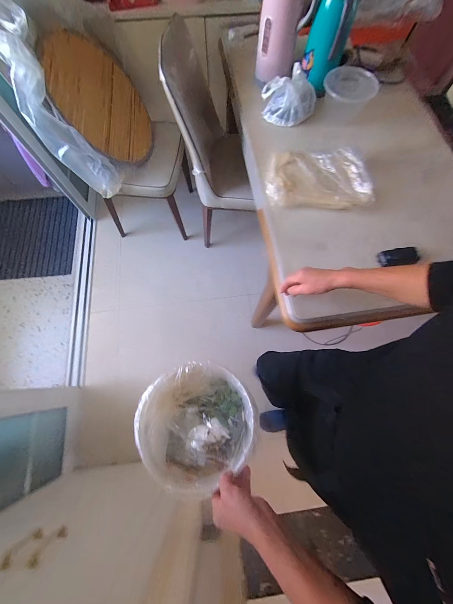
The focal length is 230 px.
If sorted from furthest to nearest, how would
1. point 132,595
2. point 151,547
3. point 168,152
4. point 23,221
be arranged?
point 23,221 → point 168,152 → point 151,547 → point 132,595

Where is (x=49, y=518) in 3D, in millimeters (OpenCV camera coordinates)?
(-487, 597, 626)

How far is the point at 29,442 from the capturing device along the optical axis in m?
0.94

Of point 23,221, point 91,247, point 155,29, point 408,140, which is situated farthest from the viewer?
point 23,221

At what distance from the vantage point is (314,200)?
26.29 inches

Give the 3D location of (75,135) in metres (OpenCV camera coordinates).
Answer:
(-0.591, -0.653, 0.892)

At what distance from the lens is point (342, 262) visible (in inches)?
26.90

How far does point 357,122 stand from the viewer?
804 millimetres

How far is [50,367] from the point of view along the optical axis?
128.7 centimetres

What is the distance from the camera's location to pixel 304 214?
67.4 centimetres

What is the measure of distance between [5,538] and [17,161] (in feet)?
5.66

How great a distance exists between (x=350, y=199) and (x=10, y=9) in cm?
117.5

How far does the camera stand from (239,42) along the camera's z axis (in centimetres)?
97.7

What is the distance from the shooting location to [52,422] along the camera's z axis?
1.02 metres

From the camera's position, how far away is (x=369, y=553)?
312mm

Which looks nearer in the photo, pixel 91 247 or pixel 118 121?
pixel 118 121

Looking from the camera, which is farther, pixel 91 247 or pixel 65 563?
pixel 91 247

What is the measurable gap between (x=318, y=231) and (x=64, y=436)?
1349 mm

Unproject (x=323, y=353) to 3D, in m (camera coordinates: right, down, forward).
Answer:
(0.249, 0.134, 0.585)

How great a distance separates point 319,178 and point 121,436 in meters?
1.39

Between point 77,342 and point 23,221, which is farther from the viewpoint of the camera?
point 23,221

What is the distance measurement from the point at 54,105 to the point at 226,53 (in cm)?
69.6

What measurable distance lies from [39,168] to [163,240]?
767mm
